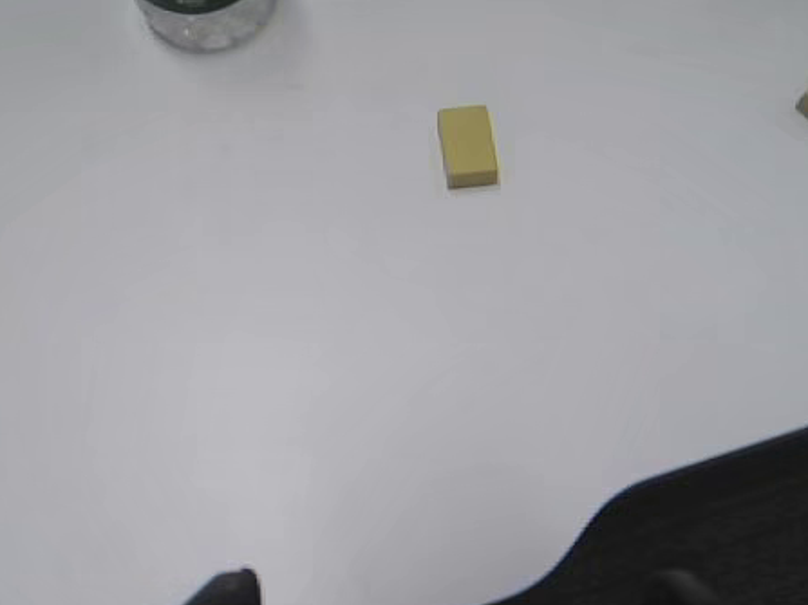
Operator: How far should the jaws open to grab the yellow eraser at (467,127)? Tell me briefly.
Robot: About 2.1cm across.
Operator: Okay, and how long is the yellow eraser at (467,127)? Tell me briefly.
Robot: Around 3.5cm long.
